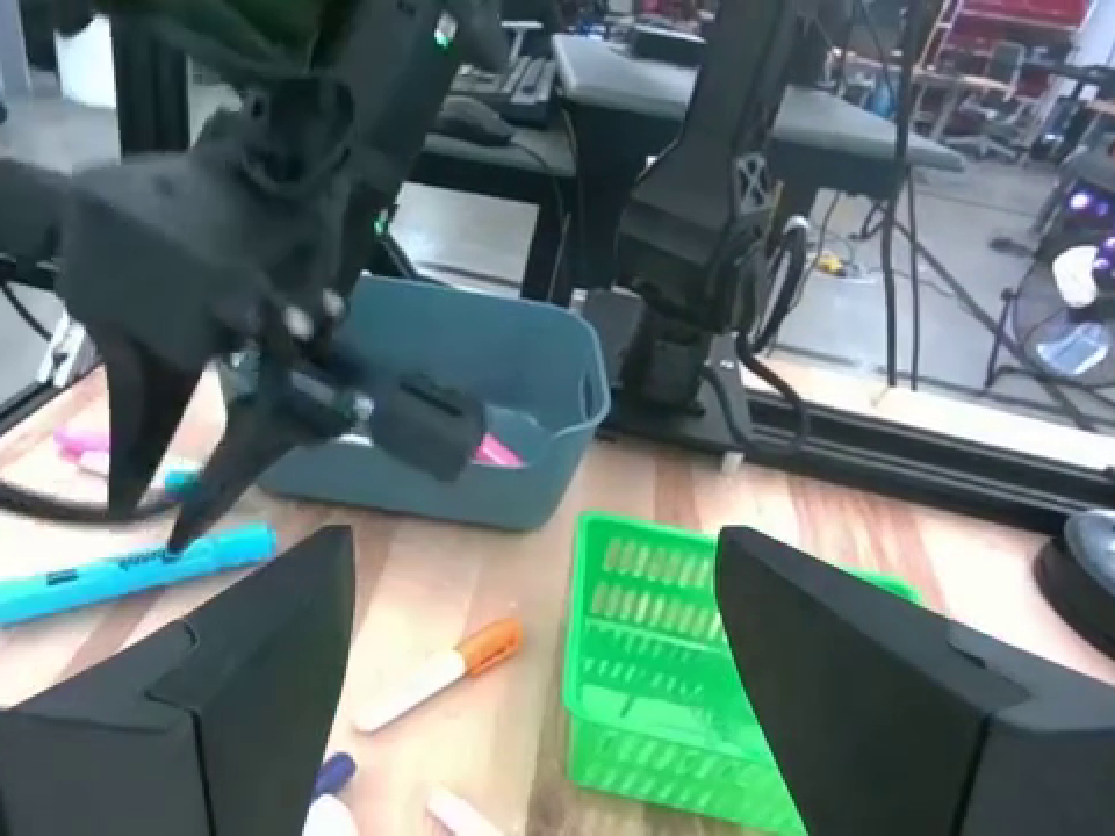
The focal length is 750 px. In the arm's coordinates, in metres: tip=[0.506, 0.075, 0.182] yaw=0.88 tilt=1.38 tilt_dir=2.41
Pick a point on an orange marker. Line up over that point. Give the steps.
Orange marker: pixel (491, 646)
Where the gripper would land: below the picture
Offset right in the picture ≈ 0.037 m
Offset up in the picture ≈ 0.146 m
Picture right, in the arm's axes = (cos(yaw), sin(yaw)) = (cos(0.88), sin(0.88)) = (0.637, 0.771)
Picture up, in the arm's axes = (-sin(yaw), cos(yaw)) = (-0.771, 0.637)
Move = offset right × picture right + offset up × picture up = 0.037 × (0.637, 0.771) + 0.146 × (-0.771, 0.637) = (-0.089, 0.122) m
Goal = tip + move = (0.506, 0.075) + (-0.089, 0.122) = (0.417, 0.197) m
Length of the move = √((-0.089)² + 0.122²) = 0.151 m
Lined up already (within 0.02 m)? 0.151 ≥ 0.02, so no
